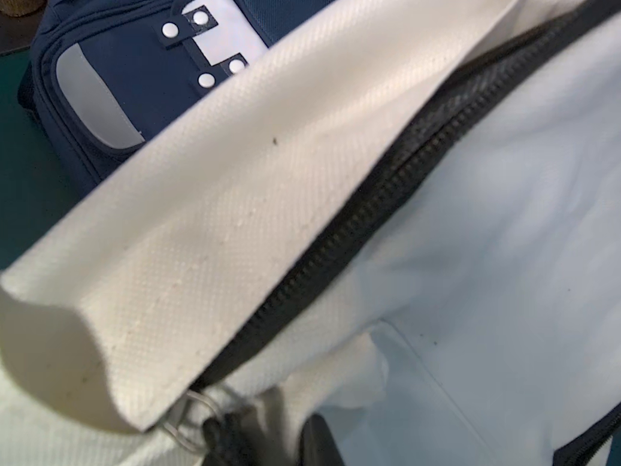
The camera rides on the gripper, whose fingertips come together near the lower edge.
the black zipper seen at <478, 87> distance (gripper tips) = 9 cm
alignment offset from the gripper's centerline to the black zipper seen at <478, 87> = 4 cm to the right / 7 cm up
